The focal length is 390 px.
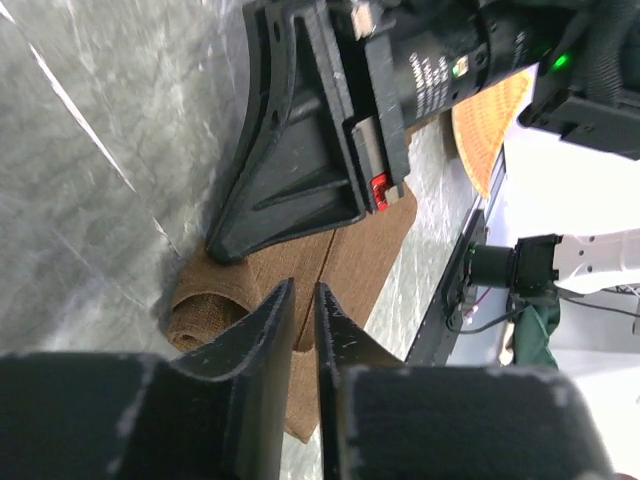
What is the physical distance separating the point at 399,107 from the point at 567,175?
0.694 m

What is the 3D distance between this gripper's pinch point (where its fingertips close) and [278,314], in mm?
44

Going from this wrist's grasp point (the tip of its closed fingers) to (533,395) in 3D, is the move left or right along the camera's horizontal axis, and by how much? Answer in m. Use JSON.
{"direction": "right", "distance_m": 0.024}

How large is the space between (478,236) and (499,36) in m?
0.486

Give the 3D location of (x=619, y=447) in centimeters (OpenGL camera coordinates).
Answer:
(72.6, -49.4, -93.5)

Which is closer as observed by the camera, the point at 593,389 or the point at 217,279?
the point at 217,279

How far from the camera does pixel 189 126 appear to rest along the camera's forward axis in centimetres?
19.7

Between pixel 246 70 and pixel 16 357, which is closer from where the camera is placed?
pixel 16 357

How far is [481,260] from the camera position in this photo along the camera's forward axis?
561 millimetres

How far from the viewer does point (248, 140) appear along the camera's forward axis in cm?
19.1

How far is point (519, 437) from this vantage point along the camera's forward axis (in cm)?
3.0

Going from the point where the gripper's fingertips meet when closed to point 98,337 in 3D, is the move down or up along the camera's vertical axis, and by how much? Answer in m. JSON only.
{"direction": "down", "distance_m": 0.024}

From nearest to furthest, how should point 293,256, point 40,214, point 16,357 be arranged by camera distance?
point 16,357, point 40,214, point 293,256

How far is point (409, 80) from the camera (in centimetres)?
16.8

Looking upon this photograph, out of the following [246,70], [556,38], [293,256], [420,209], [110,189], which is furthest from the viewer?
[420,209]

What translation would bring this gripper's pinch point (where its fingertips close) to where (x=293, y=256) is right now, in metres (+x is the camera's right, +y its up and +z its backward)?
(-0.011, 0.008, -0.115)

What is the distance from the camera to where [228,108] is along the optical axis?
0.216 metres

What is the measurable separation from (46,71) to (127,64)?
33 mm

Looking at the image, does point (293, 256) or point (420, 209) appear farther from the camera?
point (420, 209)

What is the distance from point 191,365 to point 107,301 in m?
0.123

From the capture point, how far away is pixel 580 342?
3.501ft

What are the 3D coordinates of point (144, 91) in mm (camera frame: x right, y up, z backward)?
(-79, 69, -177)

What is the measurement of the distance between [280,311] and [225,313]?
9.9 centimetres

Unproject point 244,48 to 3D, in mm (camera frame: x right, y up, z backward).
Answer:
(-42, 111, -222)

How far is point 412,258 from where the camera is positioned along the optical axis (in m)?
0.439

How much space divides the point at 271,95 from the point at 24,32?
0.298ft

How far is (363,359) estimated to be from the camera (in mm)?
77
